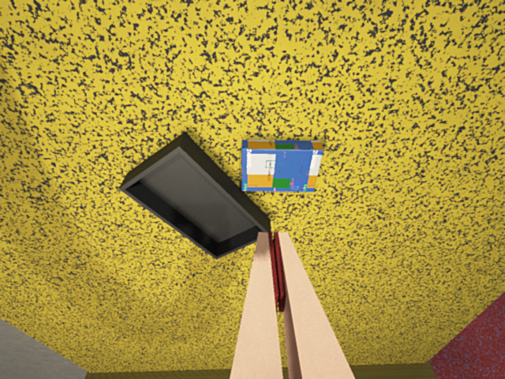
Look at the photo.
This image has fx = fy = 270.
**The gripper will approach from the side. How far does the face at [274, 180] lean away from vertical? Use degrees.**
90

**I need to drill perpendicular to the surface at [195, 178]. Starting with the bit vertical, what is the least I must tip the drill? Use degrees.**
0

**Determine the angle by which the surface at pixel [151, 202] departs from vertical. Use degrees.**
1

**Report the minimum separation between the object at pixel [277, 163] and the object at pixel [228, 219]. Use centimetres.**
1.1

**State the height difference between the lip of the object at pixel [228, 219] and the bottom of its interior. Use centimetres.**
2.7

